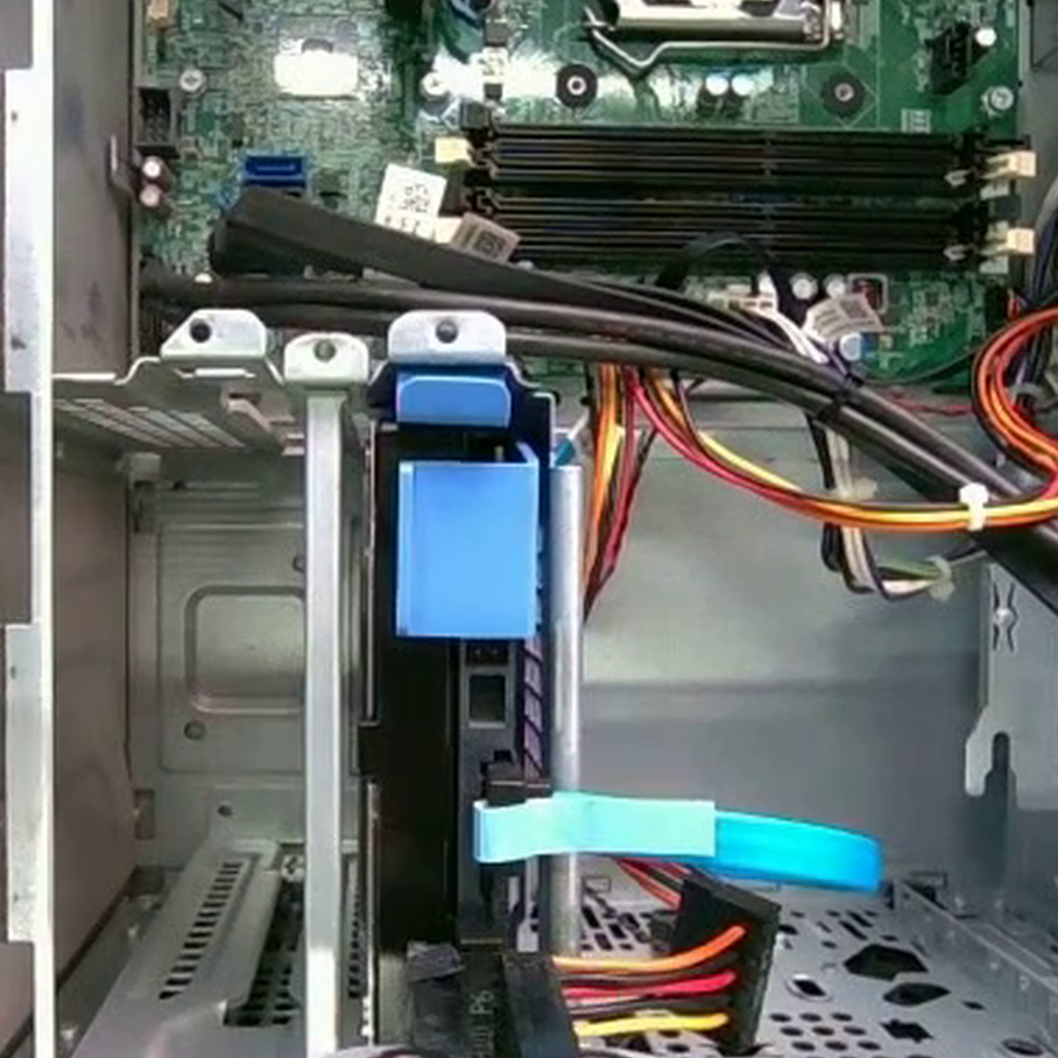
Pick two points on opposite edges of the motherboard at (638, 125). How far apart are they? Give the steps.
Actual size ≈ 24.3 cm
Edges: (140, 125), (1017, 125)
Size in pixels = 1017 - 140 = 877 px
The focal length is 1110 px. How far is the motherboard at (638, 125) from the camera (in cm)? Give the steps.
Distance = focal length · actual size / size in pixels = 1110 · 24.3 / 877 = 30.8 cm
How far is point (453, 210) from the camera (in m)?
0.299
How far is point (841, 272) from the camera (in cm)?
30.2
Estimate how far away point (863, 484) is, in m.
0.257
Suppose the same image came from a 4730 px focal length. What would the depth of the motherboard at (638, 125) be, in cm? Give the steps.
Distance = focal length · actual size / size in pixels = 4730 · 24.3 / 877 = 131.1 cm
